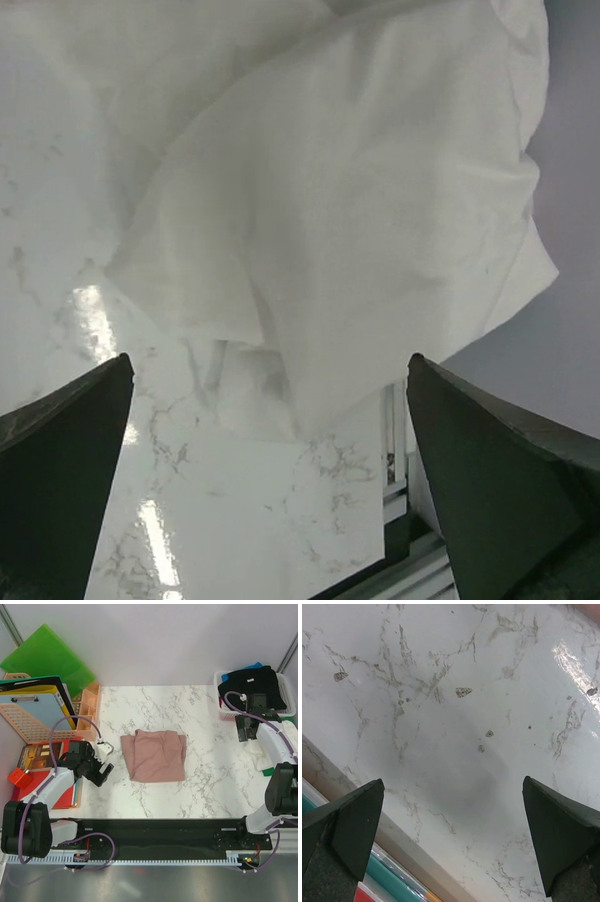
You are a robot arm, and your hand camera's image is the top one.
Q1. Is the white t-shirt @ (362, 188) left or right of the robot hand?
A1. Right.

